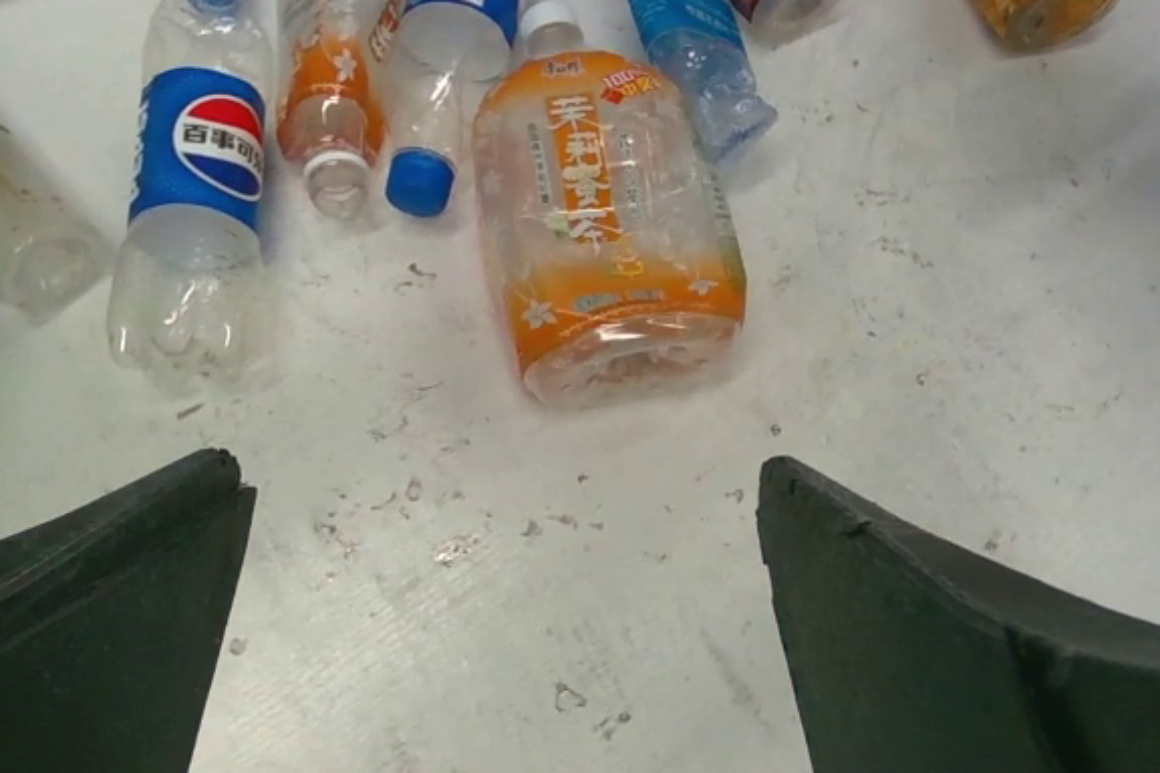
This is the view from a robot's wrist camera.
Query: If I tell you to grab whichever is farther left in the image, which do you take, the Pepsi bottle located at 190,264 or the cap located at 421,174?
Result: the Pepsi bottle
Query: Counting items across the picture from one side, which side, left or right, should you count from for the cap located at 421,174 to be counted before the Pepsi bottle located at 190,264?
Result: right
